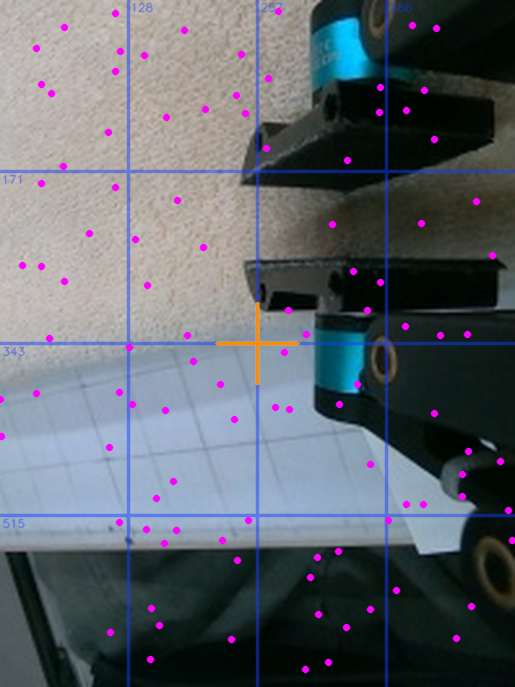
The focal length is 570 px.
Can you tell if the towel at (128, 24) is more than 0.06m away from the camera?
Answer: Yep.
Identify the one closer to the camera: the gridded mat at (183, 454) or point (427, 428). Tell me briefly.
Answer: Of point (427, 428) and the gridded mat at (183, 454), the one nearer the lens is point (427, 428).
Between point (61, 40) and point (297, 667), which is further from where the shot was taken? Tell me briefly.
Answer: Of the two, point (297, 667) and point (61, 40), the farther is point (297, 667).
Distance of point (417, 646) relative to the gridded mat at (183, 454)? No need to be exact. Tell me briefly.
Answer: Point (417, 646) lies at a distance from the gridded mat at (183, 454) of about 0.14m.
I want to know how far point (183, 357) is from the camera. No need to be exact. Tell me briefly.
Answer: The depth of point (183, 357) is 0.15m.
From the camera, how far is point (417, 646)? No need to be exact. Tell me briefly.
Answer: Looking through the camera, point (417, 646) is about 0.23m away.
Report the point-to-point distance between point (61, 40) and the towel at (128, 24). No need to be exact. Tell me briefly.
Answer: Straight-line distance, point (61, 40) to the towel at (128, 24): 0.03m.
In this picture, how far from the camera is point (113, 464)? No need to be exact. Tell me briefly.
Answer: Along the camera's viewing axis, point (113, 464) is 0.18m out.
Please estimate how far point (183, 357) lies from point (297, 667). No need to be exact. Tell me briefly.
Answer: In the real scene, point (183, 357) and point (297, 667) are separated by 0.16m, point to point.
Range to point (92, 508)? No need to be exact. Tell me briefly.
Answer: The distance from the camera to point (92, 508) is 0.19m.
